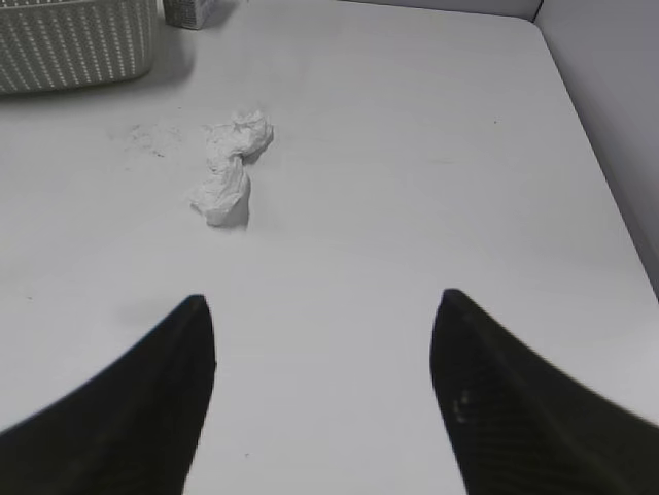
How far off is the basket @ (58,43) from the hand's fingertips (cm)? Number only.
44.1
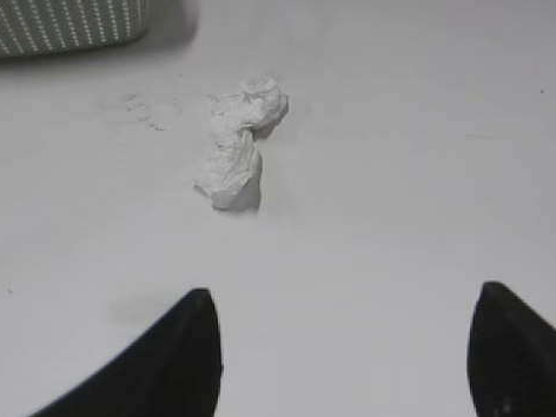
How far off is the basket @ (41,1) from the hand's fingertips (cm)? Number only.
44.1
